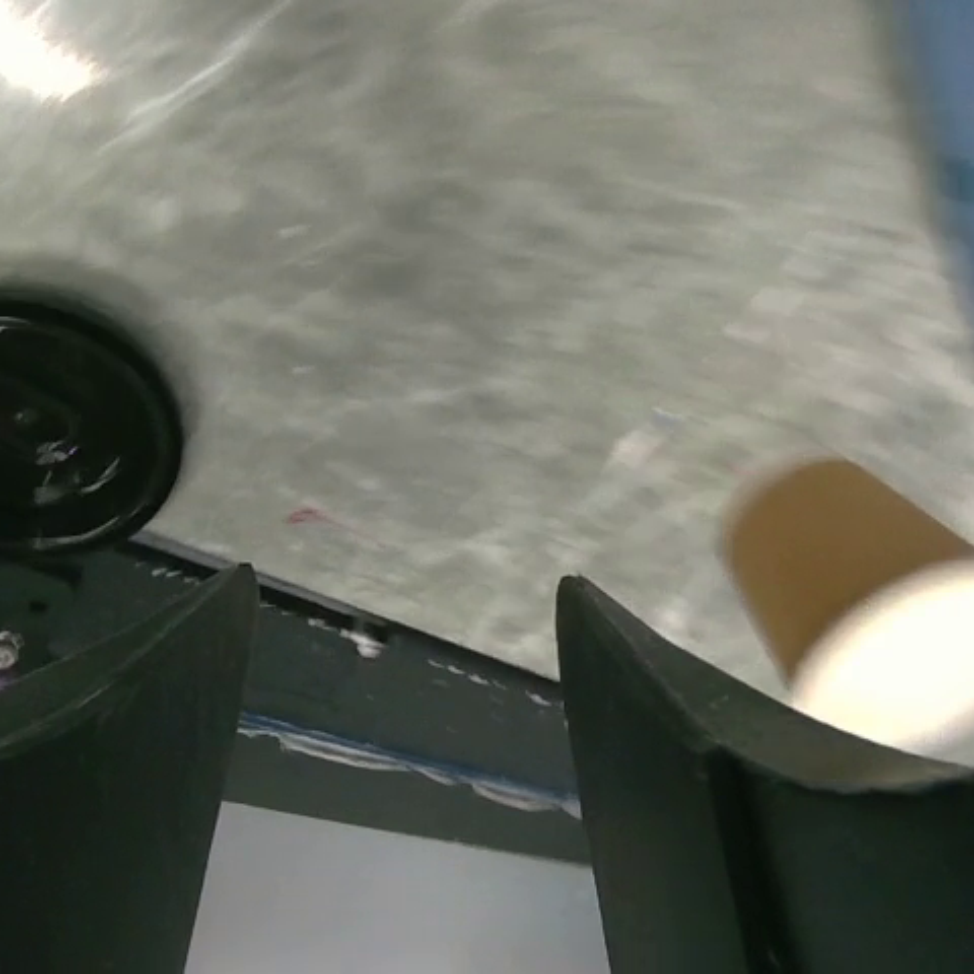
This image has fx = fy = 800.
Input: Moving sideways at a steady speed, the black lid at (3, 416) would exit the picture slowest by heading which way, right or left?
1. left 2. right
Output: 2.
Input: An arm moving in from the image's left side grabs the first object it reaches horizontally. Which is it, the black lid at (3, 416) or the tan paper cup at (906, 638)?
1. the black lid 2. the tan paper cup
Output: 1.
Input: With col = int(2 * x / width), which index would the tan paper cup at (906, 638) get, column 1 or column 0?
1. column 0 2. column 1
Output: 2.
